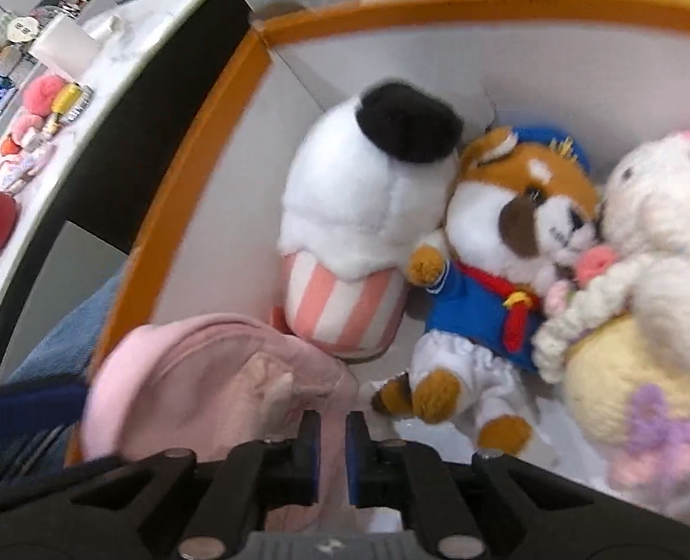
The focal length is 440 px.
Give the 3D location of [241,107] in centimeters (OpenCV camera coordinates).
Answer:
(-3.7, -6.3, 14.6)

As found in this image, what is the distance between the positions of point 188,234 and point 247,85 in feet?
0.202

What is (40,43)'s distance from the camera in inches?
20.50

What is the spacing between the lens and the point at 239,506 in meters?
0.061

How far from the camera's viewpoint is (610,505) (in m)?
0.062

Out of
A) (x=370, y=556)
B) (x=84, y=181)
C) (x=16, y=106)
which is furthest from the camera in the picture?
(x=16, y=106)

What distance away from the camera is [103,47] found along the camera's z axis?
2.028 feet

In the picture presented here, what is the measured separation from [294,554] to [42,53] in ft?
2.684

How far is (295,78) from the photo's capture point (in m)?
0.165

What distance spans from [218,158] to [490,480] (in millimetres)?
125

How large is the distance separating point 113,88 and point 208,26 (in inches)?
6.72

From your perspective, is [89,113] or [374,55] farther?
[89,113]

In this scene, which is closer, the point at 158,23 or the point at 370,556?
the point at 370,556

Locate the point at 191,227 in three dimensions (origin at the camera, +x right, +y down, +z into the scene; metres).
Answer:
(-0.048, -0.017, 0.132)

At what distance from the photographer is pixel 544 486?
7.1 cm

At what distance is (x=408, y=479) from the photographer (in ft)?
0.245

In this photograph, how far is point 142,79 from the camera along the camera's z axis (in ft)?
1.668
